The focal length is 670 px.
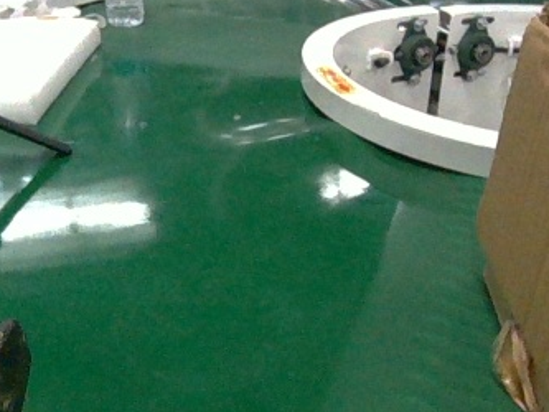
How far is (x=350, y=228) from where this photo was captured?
0.561 m

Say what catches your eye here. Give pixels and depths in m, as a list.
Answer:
- glossy green conveyor belt [201, 276]: 0.497 m

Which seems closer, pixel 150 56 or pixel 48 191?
pixel 48 191

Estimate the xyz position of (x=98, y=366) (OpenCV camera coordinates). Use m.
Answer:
(-0.109, 0.100, 0.412)

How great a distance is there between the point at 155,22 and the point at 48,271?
0.678m

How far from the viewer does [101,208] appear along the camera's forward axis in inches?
22.81

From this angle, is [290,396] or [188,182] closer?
[290,396]

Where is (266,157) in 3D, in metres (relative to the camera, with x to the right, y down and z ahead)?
(-0.009, -0.049, 0.675)

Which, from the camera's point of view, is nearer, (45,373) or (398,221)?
(45,373)

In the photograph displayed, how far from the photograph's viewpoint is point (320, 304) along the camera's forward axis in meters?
0.472

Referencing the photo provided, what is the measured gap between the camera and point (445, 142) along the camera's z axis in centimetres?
64.1

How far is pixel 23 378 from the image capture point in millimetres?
106

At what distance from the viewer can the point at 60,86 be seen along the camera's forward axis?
804mm

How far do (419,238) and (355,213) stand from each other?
0.063 m

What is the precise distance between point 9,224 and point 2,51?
0.386 metres

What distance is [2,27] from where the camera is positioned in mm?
931

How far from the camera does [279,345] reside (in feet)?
1.425

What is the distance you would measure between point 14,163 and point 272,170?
0.254 meters
